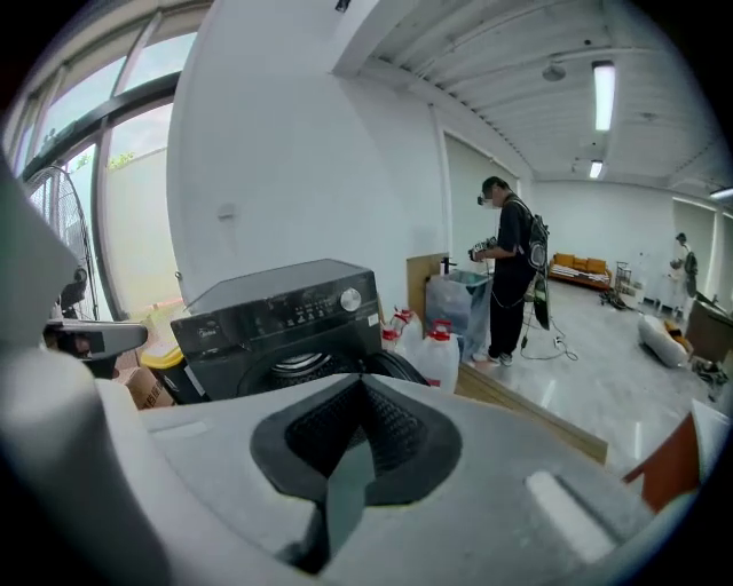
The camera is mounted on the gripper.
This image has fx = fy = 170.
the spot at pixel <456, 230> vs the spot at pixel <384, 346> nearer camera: the spot at pixel <384, 346>
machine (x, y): <281, 315>
